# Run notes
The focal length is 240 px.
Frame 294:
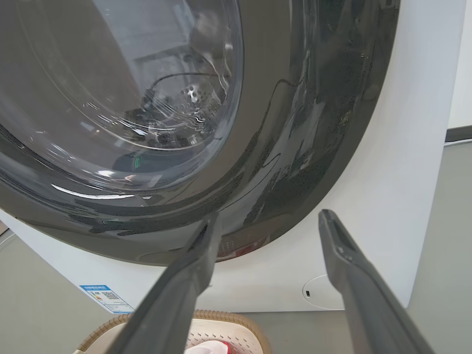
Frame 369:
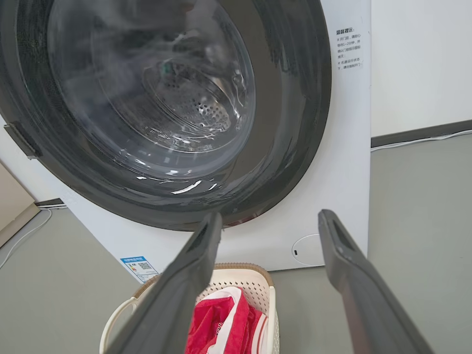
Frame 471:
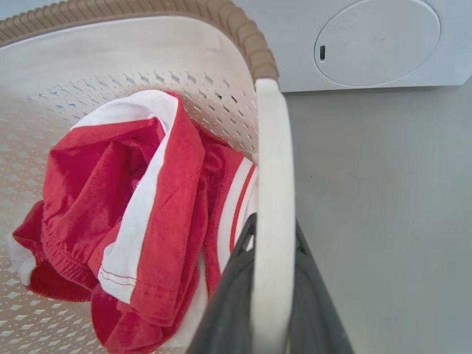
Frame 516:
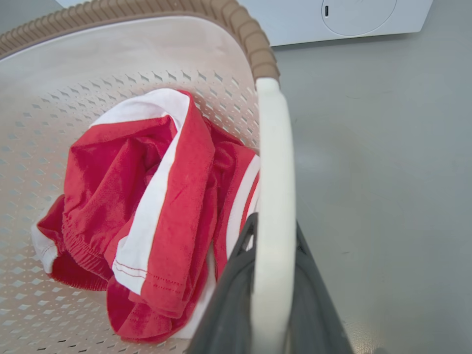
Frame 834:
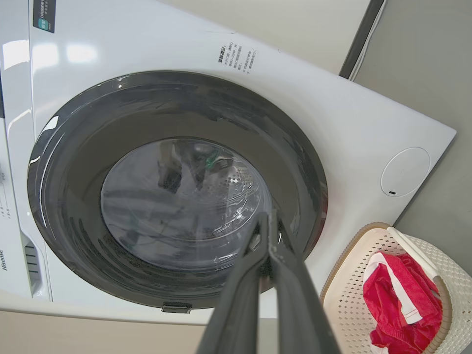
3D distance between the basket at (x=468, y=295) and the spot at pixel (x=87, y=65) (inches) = 24.3
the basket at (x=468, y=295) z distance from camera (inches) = 12.0
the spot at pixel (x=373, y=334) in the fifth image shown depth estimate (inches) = 17.1
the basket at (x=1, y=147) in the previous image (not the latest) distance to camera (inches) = 9.2
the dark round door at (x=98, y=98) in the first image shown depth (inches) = 11.1
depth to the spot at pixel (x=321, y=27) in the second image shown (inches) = 9.6
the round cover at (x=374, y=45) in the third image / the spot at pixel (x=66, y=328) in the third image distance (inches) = 14.1
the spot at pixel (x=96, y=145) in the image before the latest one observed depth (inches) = 7.9
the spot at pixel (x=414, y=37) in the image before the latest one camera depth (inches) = 15.0
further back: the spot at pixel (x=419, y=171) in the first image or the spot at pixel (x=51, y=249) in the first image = spot at pixel (x=51, y=249) in the first image
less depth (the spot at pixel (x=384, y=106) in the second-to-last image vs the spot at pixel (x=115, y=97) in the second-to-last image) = spot at pixel (x=115, y=97) in the second-to-last image
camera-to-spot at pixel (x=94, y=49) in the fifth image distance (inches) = 12.5
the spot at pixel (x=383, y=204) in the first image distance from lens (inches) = 9.1
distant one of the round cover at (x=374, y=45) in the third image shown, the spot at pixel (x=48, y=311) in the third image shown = spot at pixel (x=48, y=311) in the third image shown
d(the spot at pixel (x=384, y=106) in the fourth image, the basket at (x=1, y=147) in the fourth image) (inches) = 19.5
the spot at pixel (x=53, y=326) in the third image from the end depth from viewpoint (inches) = 9.0
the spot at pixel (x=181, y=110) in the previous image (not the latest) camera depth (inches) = 7.2
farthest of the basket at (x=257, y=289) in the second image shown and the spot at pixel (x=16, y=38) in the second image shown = basket at (x=257, y=289) in the second image shown
